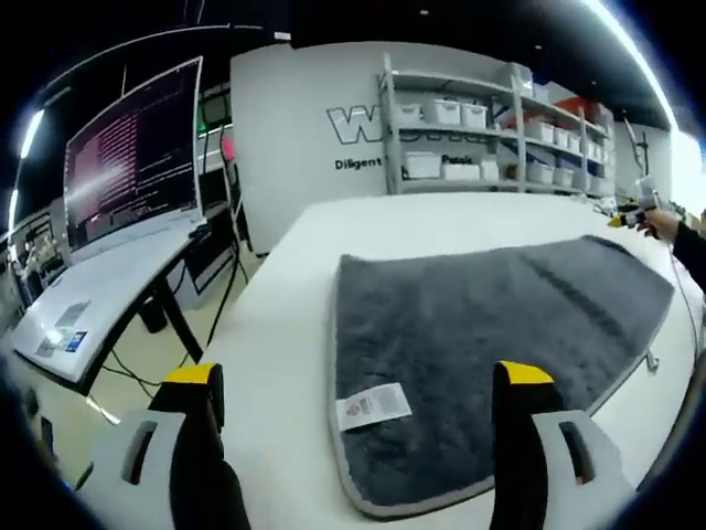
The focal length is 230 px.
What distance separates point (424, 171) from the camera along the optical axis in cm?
226.2

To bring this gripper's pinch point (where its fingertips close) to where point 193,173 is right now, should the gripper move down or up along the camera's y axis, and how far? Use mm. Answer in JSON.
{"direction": "up", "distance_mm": 161}

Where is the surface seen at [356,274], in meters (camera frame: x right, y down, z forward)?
(-0.001, 0.015, 0.346)

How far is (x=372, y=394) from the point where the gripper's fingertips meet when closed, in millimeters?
64

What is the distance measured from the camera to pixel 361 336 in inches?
9.01

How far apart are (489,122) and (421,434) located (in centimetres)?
336.5

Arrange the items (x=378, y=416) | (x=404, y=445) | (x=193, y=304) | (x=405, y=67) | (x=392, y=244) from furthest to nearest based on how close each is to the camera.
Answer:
1. (x=405, y=67)
2. (x=193, y=304)
3. (x=392, y=244)
4. (x=378, y=416)
5. (x=404, y=445)

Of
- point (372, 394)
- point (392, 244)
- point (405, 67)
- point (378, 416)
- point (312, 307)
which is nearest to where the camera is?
point (378, 416)

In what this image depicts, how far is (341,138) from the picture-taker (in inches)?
93.96

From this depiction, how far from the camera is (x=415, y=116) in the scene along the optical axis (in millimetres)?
1926

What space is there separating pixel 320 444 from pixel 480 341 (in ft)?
0.56

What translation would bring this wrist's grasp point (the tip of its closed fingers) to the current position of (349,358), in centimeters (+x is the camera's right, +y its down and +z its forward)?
(-0.5, 3.5, 7.8)

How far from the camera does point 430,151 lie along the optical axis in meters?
2.50

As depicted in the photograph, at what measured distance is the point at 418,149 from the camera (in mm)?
2490

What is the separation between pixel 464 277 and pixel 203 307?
211.5 centimetres

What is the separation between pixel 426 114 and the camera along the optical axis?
1.96 m

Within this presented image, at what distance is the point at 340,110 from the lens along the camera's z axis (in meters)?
2.25

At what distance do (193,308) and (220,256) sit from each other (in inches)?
25.01

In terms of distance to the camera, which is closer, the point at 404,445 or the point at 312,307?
the point at 404,445

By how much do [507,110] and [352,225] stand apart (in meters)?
3.27

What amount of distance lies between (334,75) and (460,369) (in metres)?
2.97

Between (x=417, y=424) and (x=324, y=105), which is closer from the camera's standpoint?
(x=417, y=424)

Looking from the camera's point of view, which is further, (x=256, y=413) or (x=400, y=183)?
(x=400, y=183)

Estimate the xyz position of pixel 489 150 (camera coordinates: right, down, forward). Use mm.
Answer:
(1748, -1503, 2486)

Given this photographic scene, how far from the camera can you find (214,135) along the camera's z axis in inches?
97.39

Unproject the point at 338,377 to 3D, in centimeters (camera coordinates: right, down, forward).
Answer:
(-1.6, 9.6, 18.3)

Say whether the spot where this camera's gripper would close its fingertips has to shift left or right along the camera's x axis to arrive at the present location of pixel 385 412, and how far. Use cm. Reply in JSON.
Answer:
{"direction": "right", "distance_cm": 2.3}
